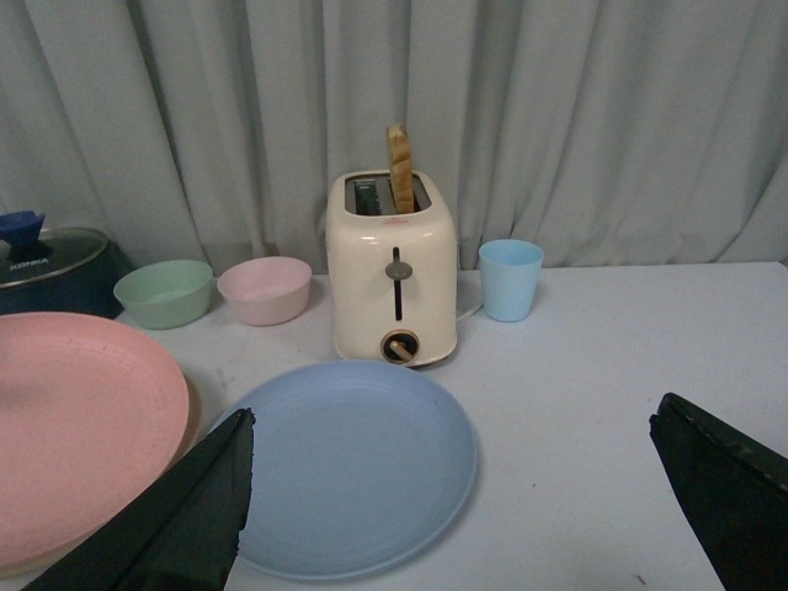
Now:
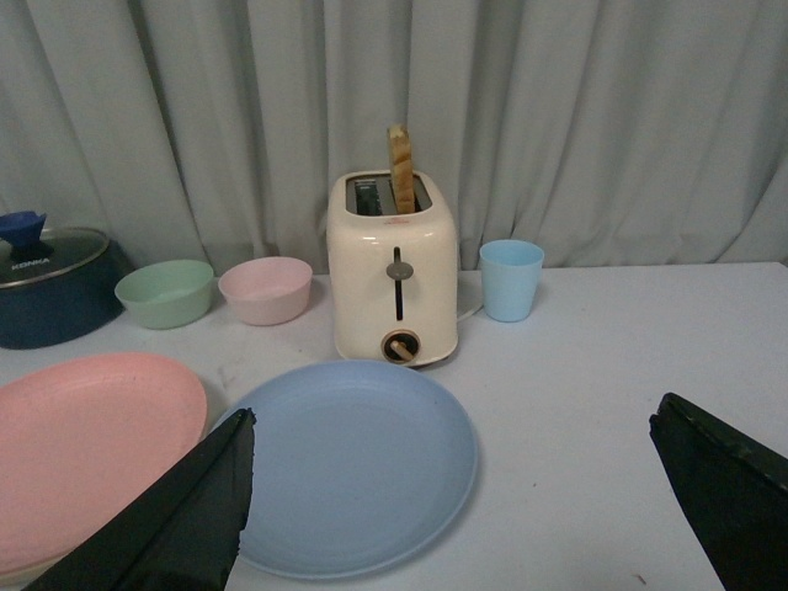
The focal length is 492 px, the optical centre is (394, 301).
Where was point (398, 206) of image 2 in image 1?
[397, 205]
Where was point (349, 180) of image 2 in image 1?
[348, 180]
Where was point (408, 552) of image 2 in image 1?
[407, 552]
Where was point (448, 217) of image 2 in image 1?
[448, 216]
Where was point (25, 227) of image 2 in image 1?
[23, 227]
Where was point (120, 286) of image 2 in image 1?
[118, 286]
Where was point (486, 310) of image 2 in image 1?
[486, 310]
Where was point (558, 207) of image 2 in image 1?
[557, 207]
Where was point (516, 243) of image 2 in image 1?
[516, 242]
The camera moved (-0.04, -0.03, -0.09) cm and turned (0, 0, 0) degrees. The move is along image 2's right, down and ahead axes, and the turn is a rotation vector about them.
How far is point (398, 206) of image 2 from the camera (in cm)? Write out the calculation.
Match in image 1: (397, 205)
Lens distortion: small
With the camera's turn undone = (397, 205) rotated by (0, 0, 0) degrees = (397, 205)
Shift in x = 397 - 398 = -1 px, too small to triangulate
Estimated depth ≈ 50.6 cm
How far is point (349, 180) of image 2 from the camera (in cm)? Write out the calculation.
Match in image 1: (348, 180)
Lens distortion: small
With the camera's turn undone = (348, 180) rotated by (0, 0, 0) degrees = (348, 180)
Shift in x = 348 - 349 = -1 px, too small to triangulate
Estimated depth ≈ 60.6 cm
